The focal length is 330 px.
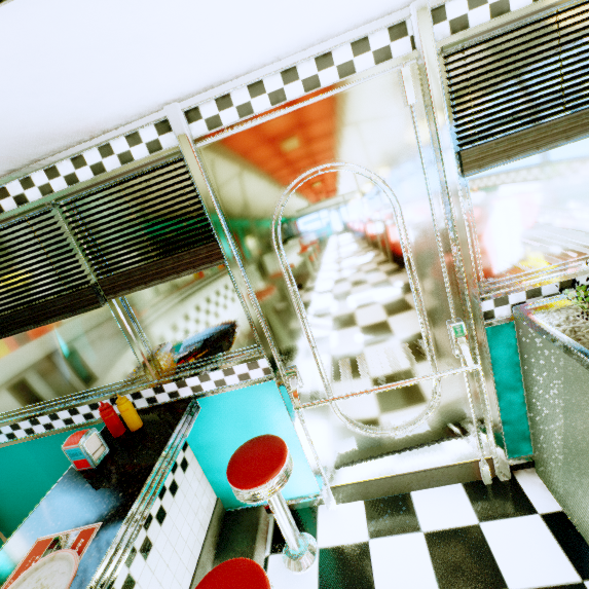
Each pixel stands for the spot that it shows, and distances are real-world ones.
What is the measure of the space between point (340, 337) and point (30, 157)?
6.19 ft

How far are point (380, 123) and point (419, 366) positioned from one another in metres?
1.37

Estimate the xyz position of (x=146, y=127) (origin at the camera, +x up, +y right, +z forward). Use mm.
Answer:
(831, -738, 1619)

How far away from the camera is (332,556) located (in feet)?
6.85

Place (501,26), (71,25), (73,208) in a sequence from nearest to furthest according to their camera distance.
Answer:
(71,25)
(501,26)
(73,208)

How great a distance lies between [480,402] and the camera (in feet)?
6.62

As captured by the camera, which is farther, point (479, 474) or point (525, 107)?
point (479, 474)

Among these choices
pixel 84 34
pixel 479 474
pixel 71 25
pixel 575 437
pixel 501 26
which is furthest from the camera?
pixel 479 474

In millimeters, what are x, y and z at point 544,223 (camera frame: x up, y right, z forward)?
(367, 1287, 1688)

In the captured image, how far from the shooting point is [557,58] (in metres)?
1.44

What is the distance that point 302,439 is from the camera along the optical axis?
7.11 feet

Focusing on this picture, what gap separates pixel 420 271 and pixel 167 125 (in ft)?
4.92

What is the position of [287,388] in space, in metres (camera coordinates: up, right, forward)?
(-0.57, -0.04, 2.04)

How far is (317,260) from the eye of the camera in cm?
181

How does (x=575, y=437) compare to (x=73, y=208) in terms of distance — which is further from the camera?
(x=73, y=208)

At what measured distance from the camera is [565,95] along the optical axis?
4.64 feet

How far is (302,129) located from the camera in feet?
5.12

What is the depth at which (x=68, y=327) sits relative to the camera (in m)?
2.10

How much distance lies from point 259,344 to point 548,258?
166 centimetres

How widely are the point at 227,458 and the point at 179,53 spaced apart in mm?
2340

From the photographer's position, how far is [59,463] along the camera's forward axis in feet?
8.12

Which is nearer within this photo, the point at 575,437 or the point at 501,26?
the point at 501,26

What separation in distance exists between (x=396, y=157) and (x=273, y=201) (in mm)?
636
